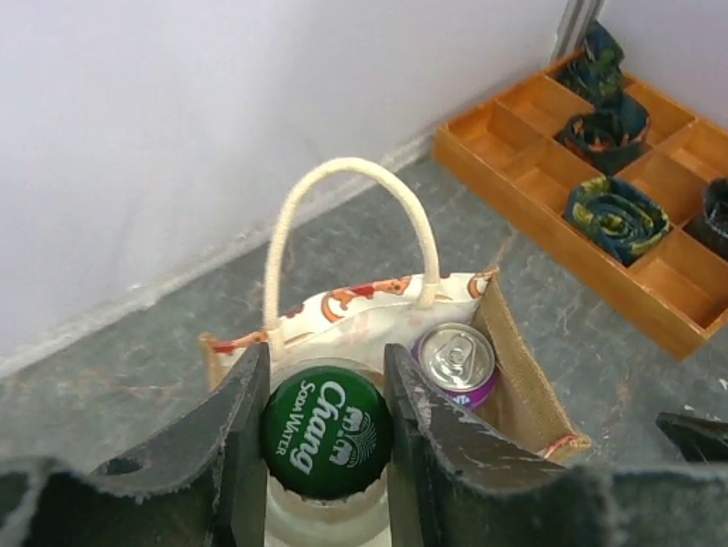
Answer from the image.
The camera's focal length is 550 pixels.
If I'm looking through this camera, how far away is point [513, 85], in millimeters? Close to 683 mm.
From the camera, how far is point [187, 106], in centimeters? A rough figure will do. Somewhere near 43 cm.
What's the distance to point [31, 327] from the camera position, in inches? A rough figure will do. It's roughly 19 in from the lens.
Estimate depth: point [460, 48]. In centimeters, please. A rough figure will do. The depth is 60 cm.
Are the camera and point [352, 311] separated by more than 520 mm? nope
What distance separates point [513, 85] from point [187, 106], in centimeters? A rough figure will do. I'd say 42 cm.
